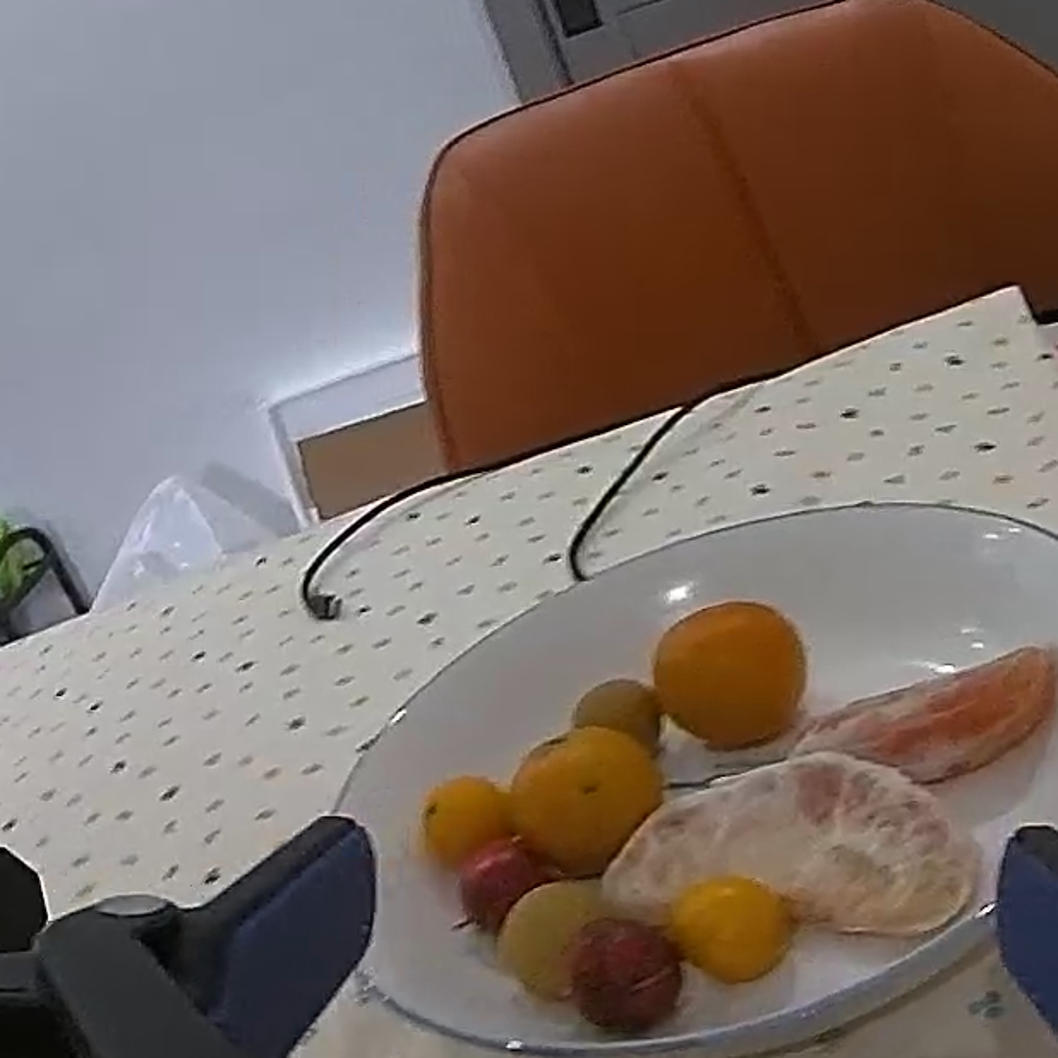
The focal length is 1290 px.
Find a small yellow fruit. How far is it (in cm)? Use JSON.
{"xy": [733, 923], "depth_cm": 26.4}
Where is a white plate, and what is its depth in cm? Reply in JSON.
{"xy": [895, 590], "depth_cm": 36.2}
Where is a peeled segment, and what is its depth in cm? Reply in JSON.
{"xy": [858, 846], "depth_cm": 27.5}
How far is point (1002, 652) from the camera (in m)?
0.33
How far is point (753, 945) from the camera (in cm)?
26.2
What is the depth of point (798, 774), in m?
0.30
